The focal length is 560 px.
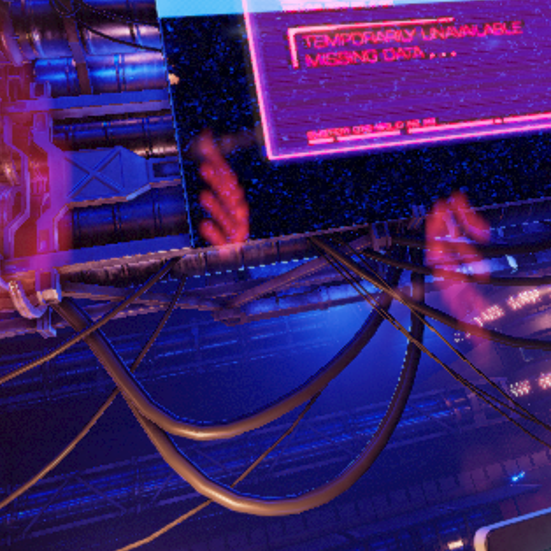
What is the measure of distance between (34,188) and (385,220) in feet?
17.9

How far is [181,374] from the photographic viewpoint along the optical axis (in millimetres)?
31622

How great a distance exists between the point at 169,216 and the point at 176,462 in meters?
2.97

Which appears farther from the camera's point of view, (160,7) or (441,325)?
(441,325)

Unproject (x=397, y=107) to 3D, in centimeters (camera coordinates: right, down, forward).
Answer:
(161, -220, 706)

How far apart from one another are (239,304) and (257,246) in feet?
3.72

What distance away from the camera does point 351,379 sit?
38330mm

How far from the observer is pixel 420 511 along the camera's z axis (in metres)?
25.1

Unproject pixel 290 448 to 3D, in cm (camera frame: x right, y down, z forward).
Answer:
(83, 781, 2657)

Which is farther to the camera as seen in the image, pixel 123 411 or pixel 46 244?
pixel 123 411

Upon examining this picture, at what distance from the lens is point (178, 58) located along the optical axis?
6.75 meters

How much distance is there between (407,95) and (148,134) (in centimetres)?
355

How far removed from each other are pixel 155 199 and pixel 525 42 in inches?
218

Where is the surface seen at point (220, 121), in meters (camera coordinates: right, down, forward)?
(-0.64, -1.89, 6.77)

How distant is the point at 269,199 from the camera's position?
6.79m

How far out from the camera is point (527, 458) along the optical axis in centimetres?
2829

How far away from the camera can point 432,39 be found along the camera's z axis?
718cm

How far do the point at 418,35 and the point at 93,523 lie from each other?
25.6 metres

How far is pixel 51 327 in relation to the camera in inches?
327

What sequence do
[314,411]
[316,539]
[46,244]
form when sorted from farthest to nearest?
[314,411] → [316,539] → [46,244]

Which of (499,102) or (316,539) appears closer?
(499,102)

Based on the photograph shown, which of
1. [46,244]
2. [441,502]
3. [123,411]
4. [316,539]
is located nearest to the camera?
[46,244]

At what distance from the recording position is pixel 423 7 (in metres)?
7.19
